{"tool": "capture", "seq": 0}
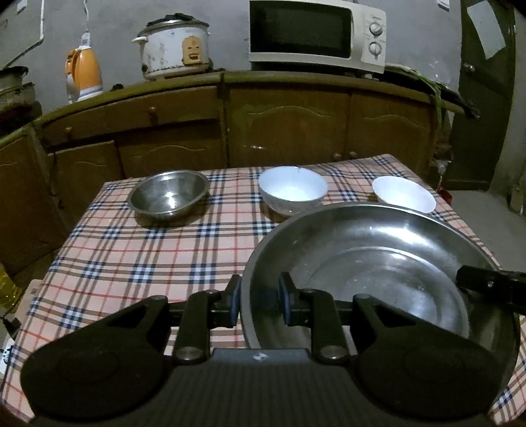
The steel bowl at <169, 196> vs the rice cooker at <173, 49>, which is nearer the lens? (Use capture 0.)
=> The steel bowl.
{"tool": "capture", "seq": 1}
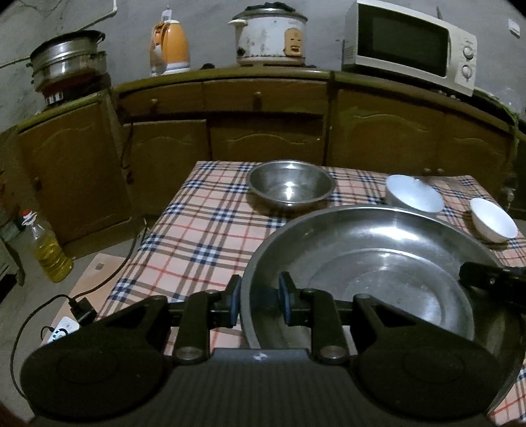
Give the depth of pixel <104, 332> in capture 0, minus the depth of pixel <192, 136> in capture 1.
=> -68.9 cm.
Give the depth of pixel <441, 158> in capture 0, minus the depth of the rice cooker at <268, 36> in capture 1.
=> 24.9 cm.
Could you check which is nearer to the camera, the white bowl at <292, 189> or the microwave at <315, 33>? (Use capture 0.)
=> The white bowl.
